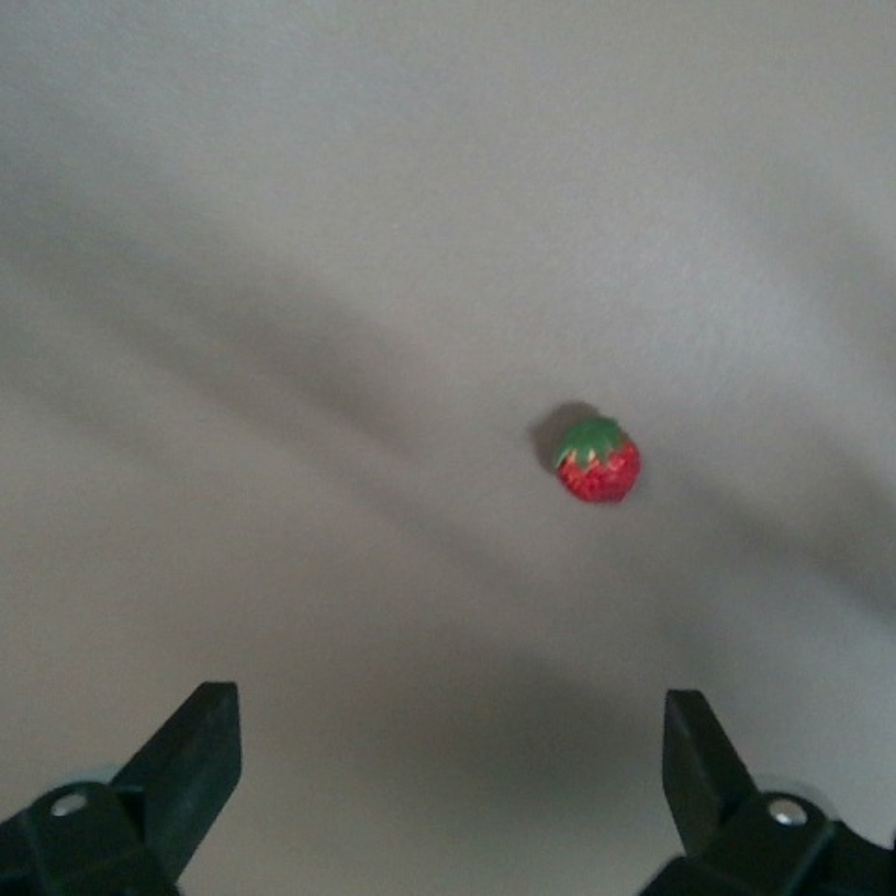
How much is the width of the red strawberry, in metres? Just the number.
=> 0.033
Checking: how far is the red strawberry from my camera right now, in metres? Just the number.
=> 0.272
